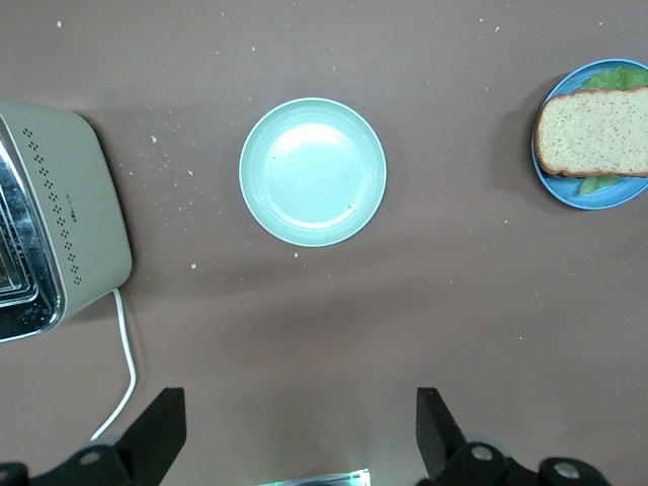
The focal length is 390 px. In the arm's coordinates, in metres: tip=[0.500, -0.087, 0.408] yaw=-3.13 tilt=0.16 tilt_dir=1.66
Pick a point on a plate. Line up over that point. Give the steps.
Plate: pixel (314, 167)
Going straight down, the gripper lands at: (316, 220)
Offset right in the image ≈ -0.001 m
Offset up in the image ≈ 0.075 m
Image right, in the arm's axes = (cos(yaw), sin(yaw)) = (cos(-3.13), sin(-3.13)) = (-1.000, -0.012)
Image up, in the arm's axes = (-sin(yaw), cos(yaw)) = (0.012, -1.000)
Move = offset right × image right + offset up × image up = -0.001 × (-1.000, -0.012) + 0.075 × (0.012, -1.000) = (0.002, -0.075) m
New position = tip + move = (0.500, -0.087) + (0.002, -0.075) = (0.502, -0.162) m
Length of the move = √(0.002² + (-0.075)²) = 0.075 m
Lined up before moving (within 0.02 m)? 0.075 ≥ 0.02, so no
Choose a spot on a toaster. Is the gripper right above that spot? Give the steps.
Toaster: pixel (64, 238)
Going straight down, the gripper lands at: (316, 220)
Offset right in the image ≈ -0.264 m
Offset up in the image ≈ 0.013 m (measured parallel to the ground, though from here the point appears below the landing spot)
Image right, in the arm's axes = (cos(yaw), sin(yaw)) = (cos(-3.13), sin(-3.13)) = (-1.000, -0.012)
Image up, in the arm's axes = (-sin(yaw), cos(yaw)) = (0.012, -1.000)
Move = offset right × image right + offset up × image up = -0.264 × (-1.000, -0.012) + 0.013 × (0.012, -1.000) = (0.264, -0.010) m
New position = tip + move = (0.500, -0.087) + (0.264, -0.010) = (0.764, -0.097) m
Length of the move = √(0.264² + (-0.010)²) = 0.264 m
Lined up (within 0.02 m)? 0.264 ≥ 0.02, so no
